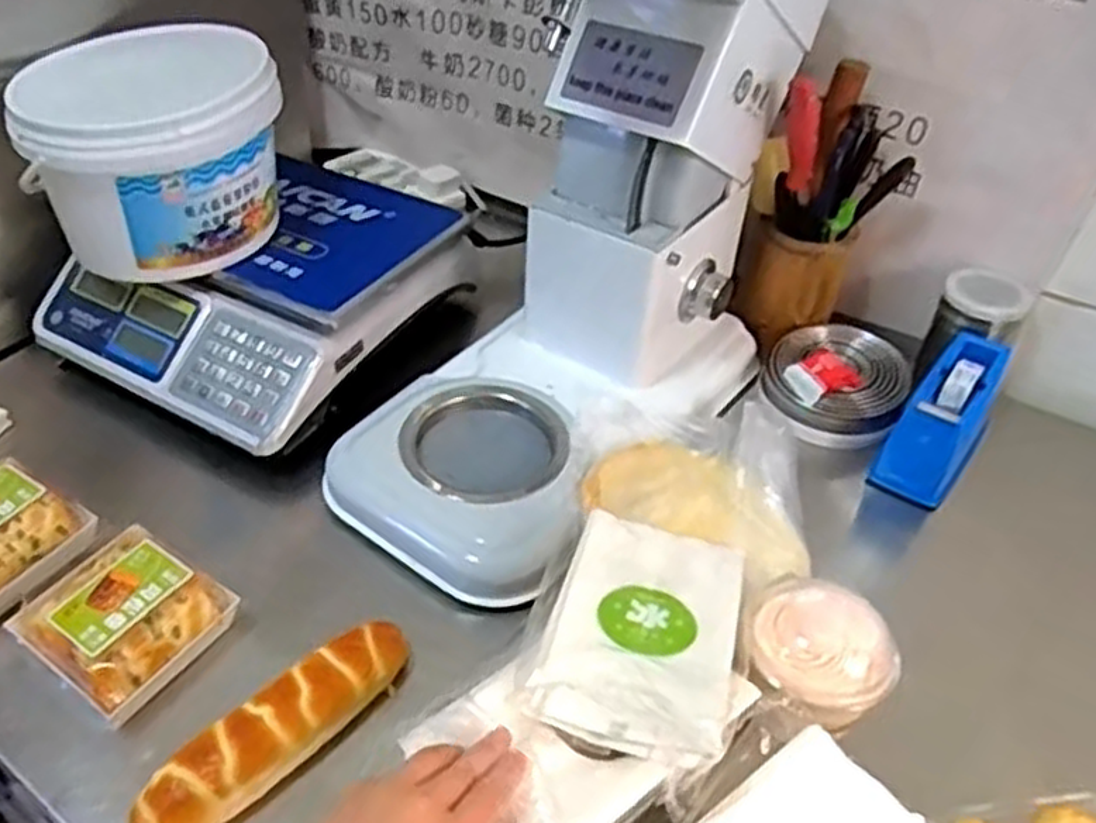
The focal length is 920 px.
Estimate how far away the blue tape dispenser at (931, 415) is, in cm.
77.2
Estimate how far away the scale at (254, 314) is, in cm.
92.0
